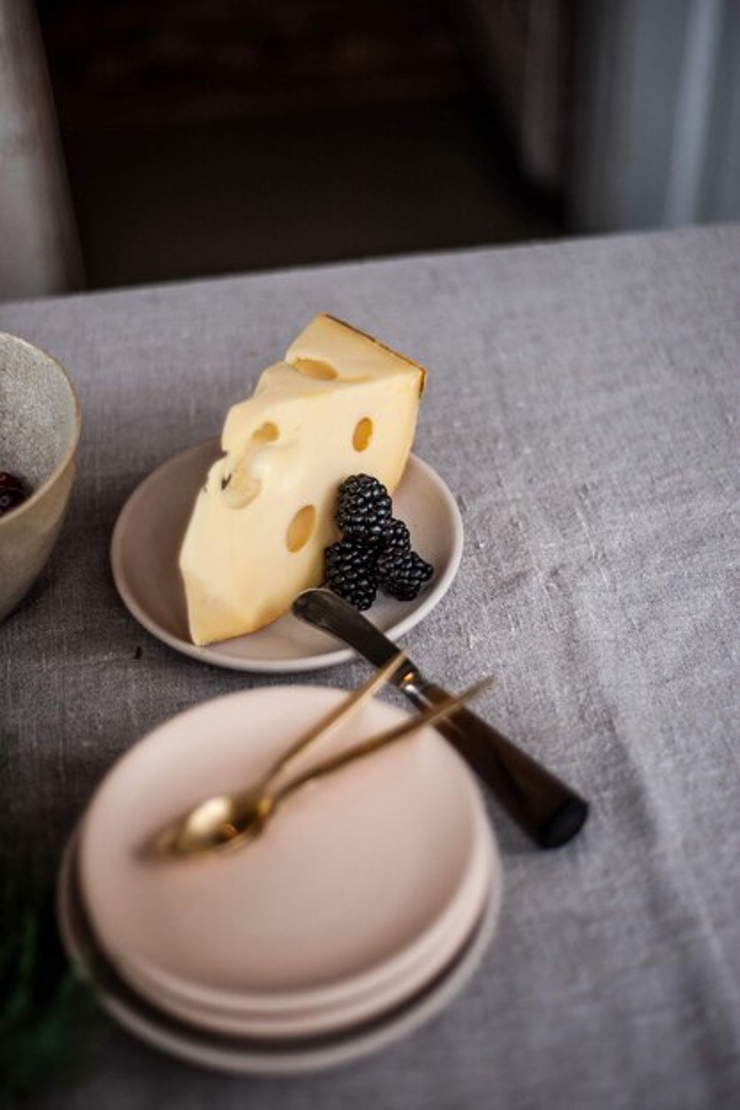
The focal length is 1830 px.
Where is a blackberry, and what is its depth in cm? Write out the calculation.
Pixel: (352, 571)
Edge pixels: (339, 539), (366, 607)
Size in pixels = sqrt((366 - 339)^2 + (607 - 539)^2) = 73 px
Real size ≈ 2.8 cm
Distance from the camera = focal length * real size / size in pixels = 1830 * 2.8 / 73 = 70.2 cm
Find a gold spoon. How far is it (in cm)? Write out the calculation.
Pixel: (265, 798)
Edge pixels: (155, 855), (488, 681)
Size in pixels = sqrt((488 - 155)^2 + (855 - 681)^2) = 376 px
Real size ≈ 12.2 cm
Distance from the camera = focal length * real size / size in pixels = 1830 * 12.2 / 376 = 59.4 cm
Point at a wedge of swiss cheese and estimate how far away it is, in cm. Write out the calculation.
Pixel: (293, 476)
Edge pixels: (194, 642), (375, 341)
Size in pixels = sqrt((375 - 194)^2 + (642 - 341)^2) = 351 px
Real size ≈ 13.3 cm
Distance from the camera = focal length * real size / size in pixels = 1830 * 13.3 / 351 = 69.3 cm
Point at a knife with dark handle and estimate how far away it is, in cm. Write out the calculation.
Pixel: (464, 731)
Edge pixels: (304, 593), (574, 834)
Size in pixels = sqrt((574 - 304)^2 + (834 - 593)^2) = 362 px
Real size ≈ 12.6 cm
Distance from the camera = focal length * real size / size in pixels = 1830 * 12.6 / 362 = 63.7 cm
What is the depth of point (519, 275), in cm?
92.4
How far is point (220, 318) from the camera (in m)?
0.906
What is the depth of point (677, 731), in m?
0.669
